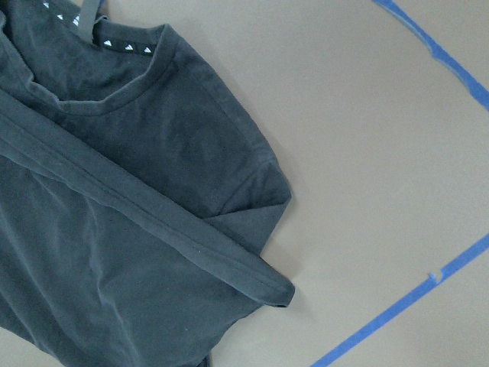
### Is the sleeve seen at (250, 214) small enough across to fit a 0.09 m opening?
yep

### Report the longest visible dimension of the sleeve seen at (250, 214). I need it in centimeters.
7.0 cm end to end.

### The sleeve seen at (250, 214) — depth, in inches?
About 12.4 in.

